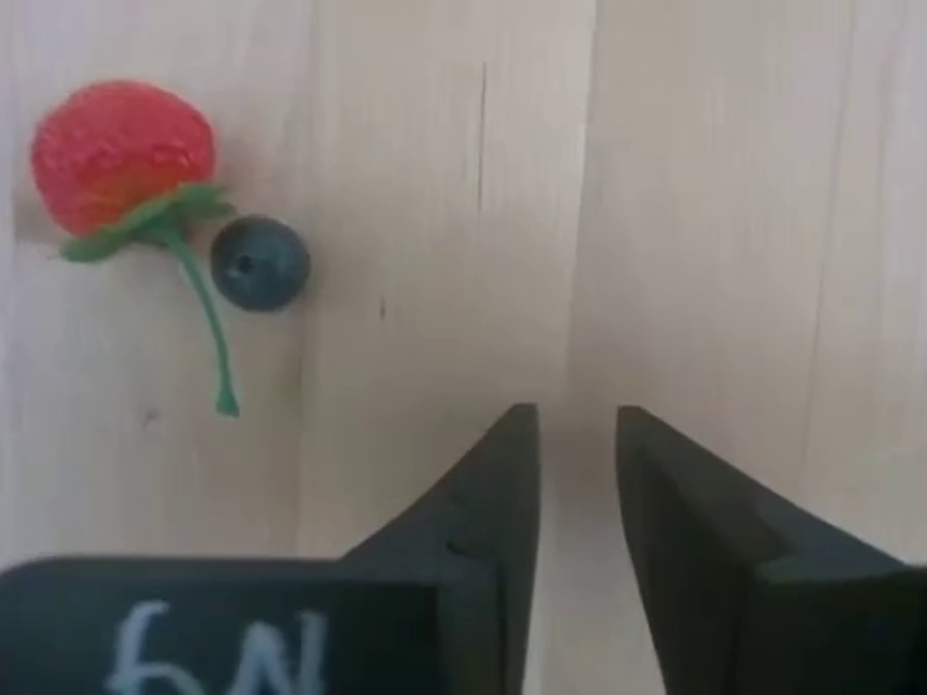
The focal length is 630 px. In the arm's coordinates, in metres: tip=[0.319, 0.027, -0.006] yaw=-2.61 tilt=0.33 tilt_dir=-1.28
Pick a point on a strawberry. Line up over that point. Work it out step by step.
Strawberry: at (120, 157)
Spot straight below the gripper: (567, 439)
Gap right in the image ~ -0.071 m
Gap up in the image ~ 0.047 m
Image right, in the arm's axes = (cos(yaw), sin(yaw)) = (cos(-2.61), sin(-2.61)) = (-0.862, -0.507)
Image up, in the arm's axes = (-sin(yaw), cos(yaw)) = (0.507, -0.862)
Move = gap right * image right + gap up * image up = -0.071 * (-0.862, -0.507) + 0.047 * (0.507, -0.862) = (0.085, -0.005) m
New position = tip + move = (0.319, 0.027) + (0.085, -0.005) = (0.404, 0.022) m
Length of the move = sqrt(0.085**2 + (-0.005)**2) = 0.085 m
Lined up before the move (within 0.02 m)? 0.085 >= 0.02, so no
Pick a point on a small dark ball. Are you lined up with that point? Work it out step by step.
Small dark ball: at (257, 261)
Spot straight below the gripper: (567, 439)
Gap right in the image ~ -0.053 m
Gap up in the image ~ 0.032 m
Image right, in the arm's axes = (cos(yaw), sin(yaw)) = (cos(-2.61), sin(-2.61)) = (-0.862, -0.507)
Image up, in the arm's axes = (-sin(yaw), cos(yaw)) = (0.507, -0.862)
Move = gap right * image right + gap up * image up = -0.053 * (-0.862, -0.507) + 0.032 * (0.507, -0.862) = (0.062, -0.001) m
New position = tip + move = (0.319, 0.027) + (0.062, -0.001) = (0.381, 0.026) m
Length of the move = sqrt(0.062**2 + (-0.001)**2) = 0.062 m
Lined up (within 0.02 m)? 0.062 >= 0.02, so no
